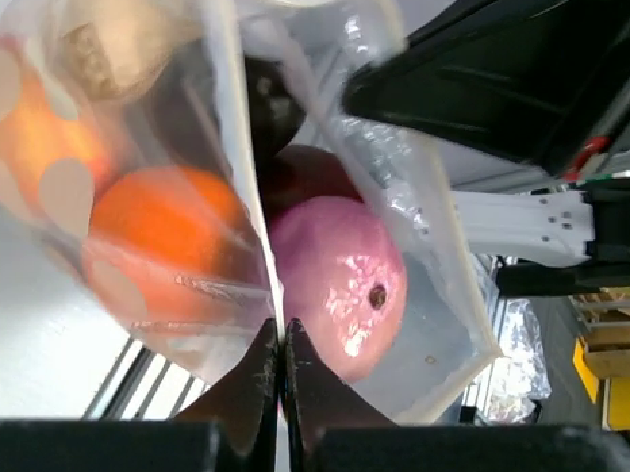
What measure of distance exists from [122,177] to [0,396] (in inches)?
10.75

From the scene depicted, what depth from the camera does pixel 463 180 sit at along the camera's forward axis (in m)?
0.819

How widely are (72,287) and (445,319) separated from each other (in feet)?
1.008

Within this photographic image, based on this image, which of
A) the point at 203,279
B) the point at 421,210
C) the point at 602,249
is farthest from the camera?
the point at 602,249

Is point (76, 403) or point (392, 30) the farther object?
point (76, 403)

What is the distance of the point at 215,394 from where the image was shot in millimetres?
92

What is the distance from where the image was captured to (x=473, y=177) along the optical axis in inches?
31.81

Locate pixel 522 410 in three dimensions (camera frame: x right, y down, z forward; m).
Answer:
(0.434, 0.365, 1.121)

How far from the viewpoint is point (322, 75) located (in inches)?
7.64

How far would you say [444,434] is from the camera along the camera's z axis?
3.6 cm

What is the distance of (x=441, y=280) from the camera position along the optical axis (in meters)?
0.230

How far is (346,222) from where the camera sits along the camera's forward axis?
0.659 feet

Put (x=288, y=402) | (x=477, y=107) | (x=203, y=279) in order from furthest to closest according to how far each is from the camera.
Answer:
(x=477, y=107) → (x=203, y=279) → (x=288, y=402)

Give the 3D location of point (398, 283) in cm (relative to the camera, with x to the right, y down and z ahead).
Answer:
(3.1, 1.7, 20.3)

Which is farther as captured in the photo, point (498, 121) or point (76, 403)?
point (76, 403)

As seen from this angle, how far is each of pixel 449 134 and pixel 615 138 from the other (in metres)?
0.056

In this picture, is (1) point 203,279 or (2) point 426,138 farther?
(2) point 426,138

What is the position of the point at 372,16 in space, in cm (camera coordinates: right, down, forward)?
(1.8, -7.2, 17.8)

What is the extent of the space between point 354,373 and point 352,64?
0.355ft

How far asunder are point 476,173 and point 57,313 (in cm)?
61.4

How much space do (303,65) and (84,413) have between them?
1.120 feet

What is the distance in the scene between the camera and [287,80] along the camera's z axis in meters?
0.198

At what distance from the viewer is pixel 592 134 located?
0.191 m
